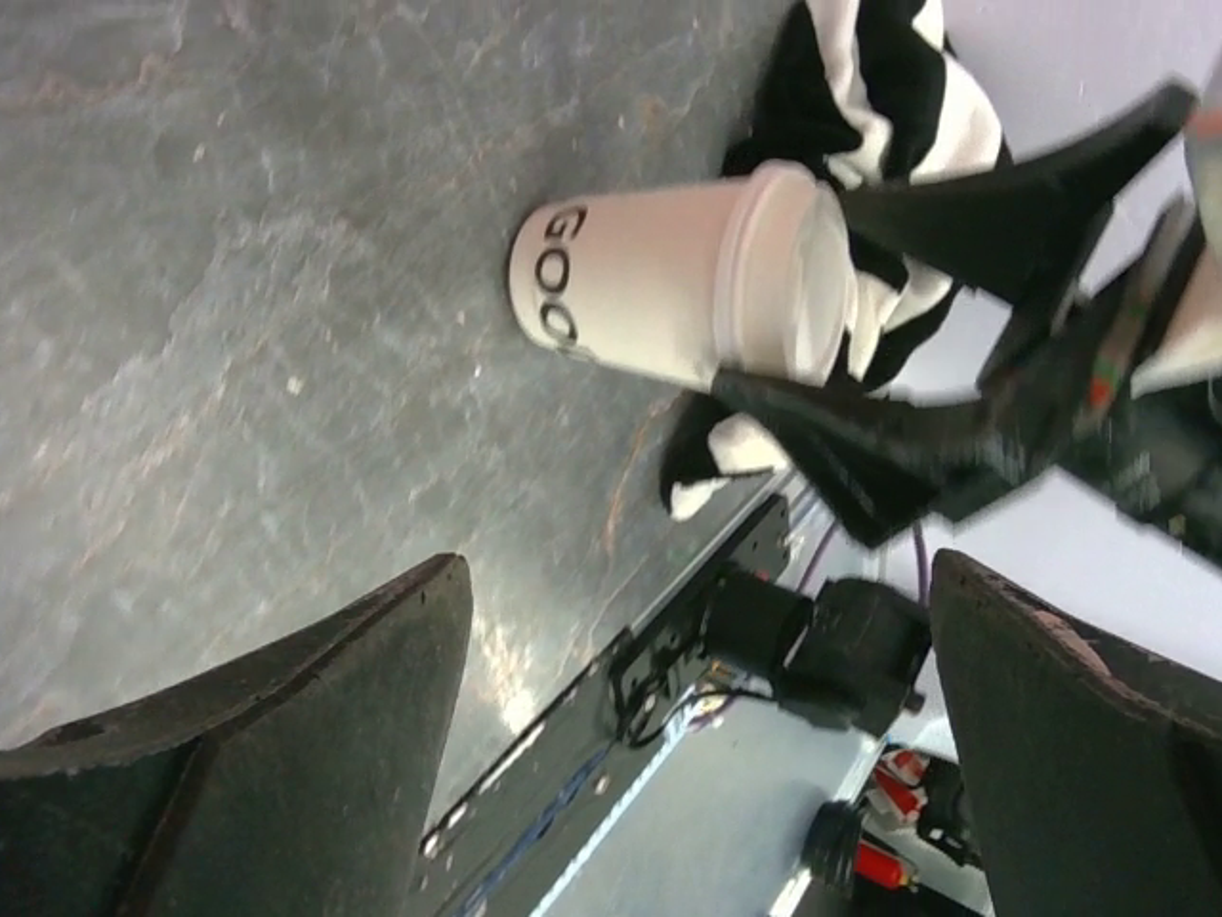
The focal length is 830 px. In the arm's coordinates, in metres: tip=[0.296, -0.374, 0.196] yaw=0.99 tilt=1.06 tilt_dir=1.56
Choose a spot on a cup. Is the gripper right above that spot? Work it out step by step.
Cup: at (684, 281)
Spot straight below the gripper: (180, 397)
Gap right in the picture ≈ 0.126 m
Gap up in the picture ≈ 0.024 m
Picture right, in the arm's axes = (cos(yaw), sin(yaw)) = (cos(0.99), sin(0.99)) = (0.549, 0.836)
Picture up, in the arm's axes = (-sin(yaw), cos(yaw)) = (-0.836, 0.549)
Move = gap right · picture right + gap up · picture up = 0.126 · (0.549, 0.836) + 0.024 · (-0.836, 0.549) = (0.049, 0.119) m
New position = tip + move = (0.296, -0.374) + (0.049, 0.119) = (0.345, -0.255) m
Distance to move = √(0.049² + 0.119²) = 0.129 m
Lined up (within 0.02 m)? 0.129 ≥ 0.02, so no
